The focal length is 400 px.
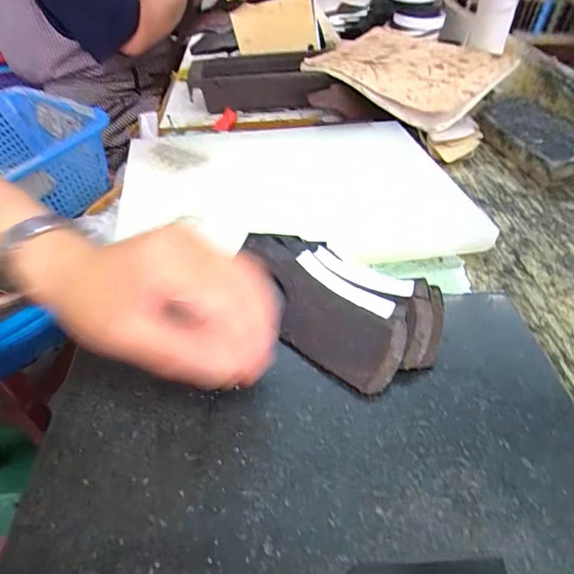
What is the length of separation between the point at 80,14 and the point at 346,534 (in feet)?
3.358

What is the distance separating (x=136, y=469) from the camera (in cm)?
20.8

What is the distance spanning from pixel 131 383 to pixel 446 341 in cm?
20.3

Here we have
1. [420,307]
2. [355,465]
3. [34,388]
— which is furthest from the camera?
[34,388]

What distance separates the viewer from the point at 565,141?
19.03 inches

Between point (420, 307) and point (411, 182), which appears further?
point (411, 182)

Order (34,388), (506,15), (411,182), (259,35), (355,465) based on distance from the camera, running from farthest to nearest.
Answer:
1. (34,388)
2. (259,35)
3. (506,15)
4. (411,182)
5. (355,465)

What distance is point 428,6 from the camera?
0.780 metres

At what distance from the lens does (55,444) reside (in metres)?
0.218

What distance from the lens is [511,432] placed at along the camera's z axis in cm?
22.7

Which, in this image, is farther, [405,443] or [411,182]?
[411,182]

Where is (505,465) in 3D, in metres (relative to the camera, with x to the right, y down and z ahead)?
(0.116, 0.095, 0.213)

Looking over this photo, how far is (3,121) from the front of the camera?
733 millimetres

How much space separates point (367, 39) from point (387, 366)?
0.661 meters

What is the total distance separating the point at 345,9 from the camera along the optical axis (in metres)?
1.101

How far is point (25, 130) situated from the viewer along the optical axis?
74.1cm

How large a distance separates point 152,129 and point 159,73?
1.612 ft

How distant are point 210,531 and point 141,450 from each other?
5.7 cm

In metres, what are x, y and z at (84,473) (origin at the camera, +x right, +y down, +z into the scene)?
(-0.104, 0.096, 0.207)

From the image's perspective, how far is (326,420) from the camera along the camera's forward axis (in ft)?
0.752

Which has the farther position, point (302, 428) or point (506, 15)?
point (506, 15)

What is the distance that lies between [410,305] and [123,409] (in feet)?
0.624

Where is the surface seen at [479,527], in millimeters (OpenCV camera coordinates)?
(92, 115, 192)
